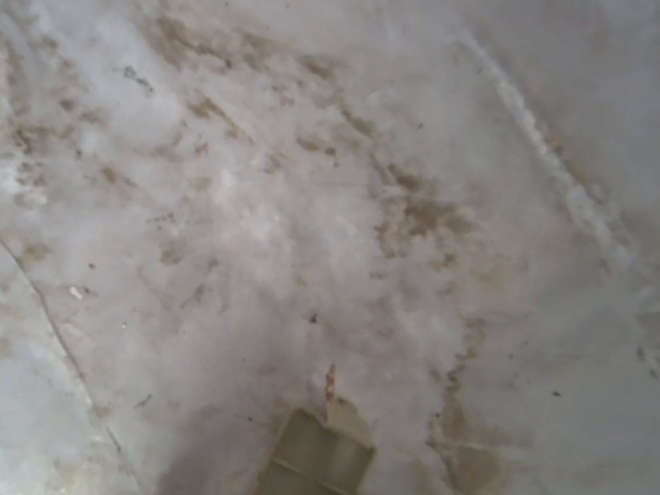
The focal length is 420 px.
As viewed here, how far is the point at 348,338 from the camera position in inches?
4.02

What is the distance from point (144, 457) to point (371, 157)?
84 millimetres

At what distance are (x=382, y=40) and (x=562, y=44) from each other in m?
0.05

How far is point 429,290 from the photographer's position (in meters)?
0.11

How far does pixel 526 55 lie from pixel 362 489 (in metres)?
0.11

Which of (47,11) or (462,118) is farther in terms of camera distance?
(462,118)

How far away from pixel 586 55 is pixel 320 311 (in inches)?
3.49

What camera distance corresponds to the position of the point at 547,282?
0.382 ft

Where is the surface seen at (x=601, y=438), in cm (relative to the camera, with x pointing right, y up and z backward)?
(6.9, -4.7, -11.9)

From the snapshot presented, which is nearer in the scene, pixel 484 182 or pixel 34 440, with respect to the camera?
pixel 34 440

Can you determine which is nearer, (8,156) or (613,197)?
(8,156)

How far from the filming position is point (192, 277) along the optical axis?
0.305ft

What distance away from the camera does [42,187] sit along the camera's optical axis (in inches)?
3.34

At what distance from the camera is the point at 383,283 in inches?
4.13

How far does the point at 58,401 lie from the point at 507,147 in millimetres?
120

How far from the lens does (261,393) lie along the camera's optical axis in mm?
96

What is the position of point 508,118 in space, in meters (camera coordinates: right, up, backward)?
(0.042, 0.029, -0.115)

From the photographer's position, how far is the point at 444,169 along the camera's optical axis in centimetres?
11.0

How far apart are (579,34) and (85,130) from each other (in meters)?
0.12

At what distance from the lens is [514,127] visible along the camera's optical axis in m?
0.12

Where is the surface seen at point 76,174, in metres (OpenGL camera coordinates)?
(-0.056, 0.015, -0.087)
